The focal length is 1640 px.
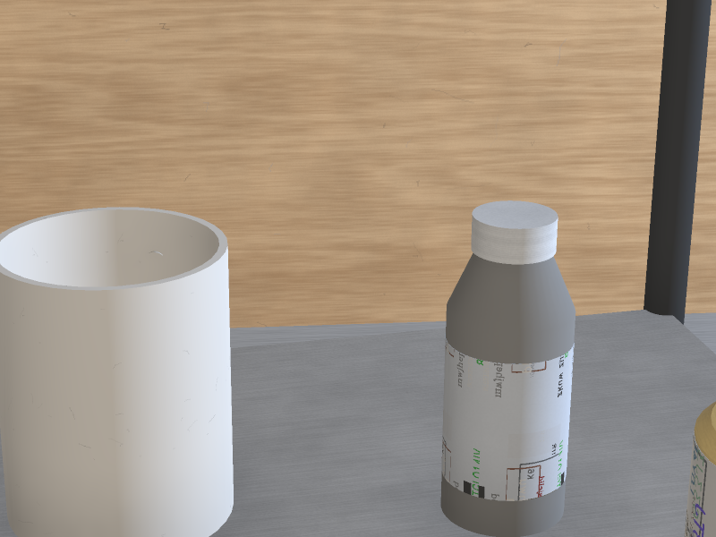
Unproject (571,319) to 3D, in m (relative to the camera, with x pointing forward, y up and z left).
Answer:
(0.578, -0.018, -0.075)

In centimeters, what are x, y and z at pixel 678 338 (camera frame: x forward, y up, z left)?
(76.5, -3.3, -15.0)

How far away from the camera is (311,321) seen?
3.760 feet

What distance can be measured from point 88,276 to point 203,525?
0.348 feet

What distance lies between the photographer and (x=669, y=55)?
749 mm

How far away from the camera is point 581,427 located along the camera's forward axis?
0.678 metres

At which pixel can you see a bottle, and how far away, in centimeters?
(507, 377), 57.2 centimeters

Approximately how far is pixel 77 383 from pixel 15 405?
3.1 cm

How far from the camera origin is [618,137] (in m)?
1.119

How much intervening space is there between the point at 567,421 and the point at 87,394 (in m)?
0.173

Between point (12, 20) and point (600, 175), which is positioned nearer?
point (12, 20)

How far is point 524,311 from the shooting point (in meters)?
0.567

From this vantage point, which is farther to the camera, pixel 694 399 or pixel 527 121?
pixel 527 121

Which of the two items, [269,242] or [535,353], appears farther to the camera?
[269,242]

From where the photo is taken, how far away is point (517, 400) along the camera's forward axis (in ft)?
1.887

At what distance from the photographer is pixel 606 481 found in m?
0.635

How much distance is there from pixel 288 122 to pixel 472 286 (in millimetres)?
536

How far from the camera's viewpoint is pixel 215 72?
3.528 feet
